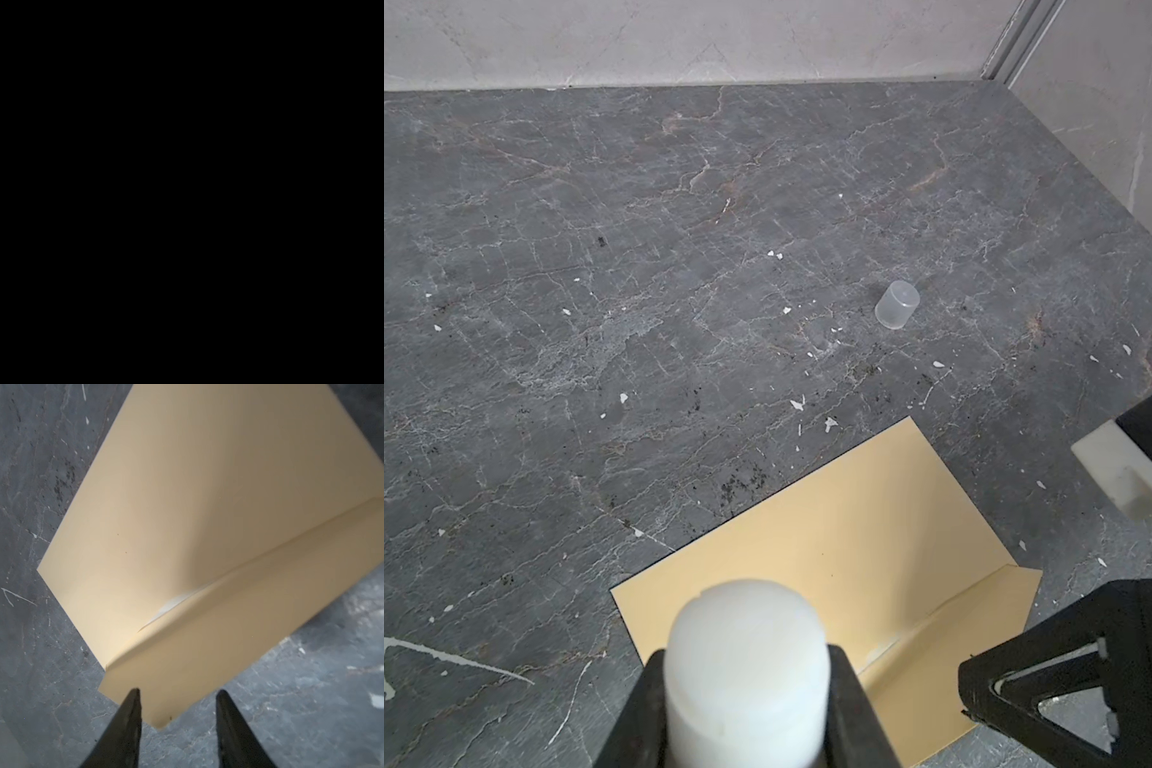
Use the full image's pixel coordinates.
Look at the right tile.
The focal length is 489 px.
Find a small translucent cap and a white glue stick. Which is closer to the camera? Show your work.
Small translucent cap: pixel (896, 315), depth: about 36.8 cm
White glue stick: pixel (743, 672), depth: about 6.3 cm
Compare the depths: 6.3 < 36.8
Answer: white glue stick
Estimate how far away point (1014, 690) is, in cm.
20.4
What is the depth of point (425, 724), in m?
0.203
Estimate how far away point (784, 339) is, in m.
0.347
